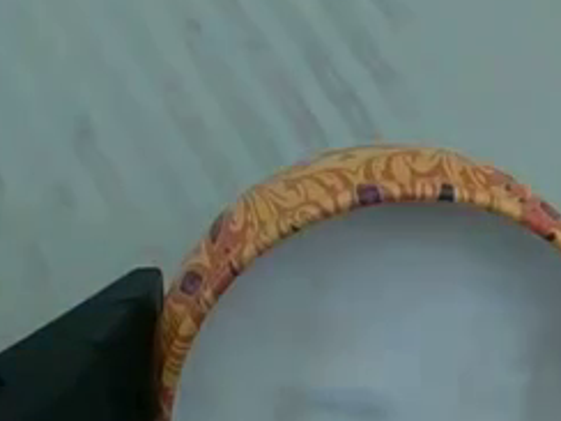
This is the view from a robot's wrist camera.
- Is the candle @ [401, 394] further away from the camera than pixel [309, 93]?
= No
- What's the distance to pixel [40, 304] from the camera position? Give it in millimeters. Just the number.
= 314
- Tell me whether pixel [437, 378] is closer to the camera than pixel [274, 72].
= Yes
